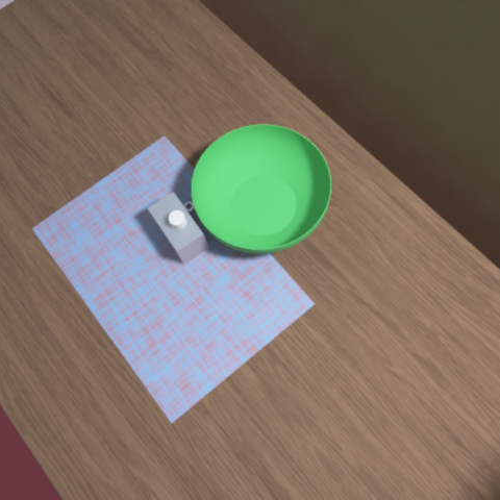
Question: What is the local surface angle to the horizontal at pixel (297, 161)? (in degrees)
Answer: 45°

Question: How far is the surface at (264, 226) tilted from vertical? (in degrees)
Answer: 90°

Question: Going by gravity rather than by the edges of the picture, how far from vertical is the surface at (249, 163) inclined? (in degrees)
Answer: 54°

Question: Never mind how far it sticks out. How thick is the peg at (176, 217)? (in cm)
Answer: 2.8 centimetres

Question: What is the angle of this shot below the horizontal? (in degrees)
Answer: 69°

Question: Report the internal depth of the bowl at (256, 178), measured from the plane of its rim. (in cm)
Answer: 8.6 centimetres

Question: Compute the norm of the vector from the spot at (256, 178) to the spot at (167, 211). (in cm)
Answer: 19.8 centimetres

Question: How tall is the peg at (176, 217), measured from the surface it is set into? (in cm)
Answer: 2.1 centimetres

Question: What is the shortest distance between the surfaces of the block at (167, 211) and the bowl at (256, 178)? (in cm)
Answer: 1.0 centimetres

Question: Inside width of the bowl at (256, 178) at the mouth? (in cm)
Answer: 25.0 centimetres

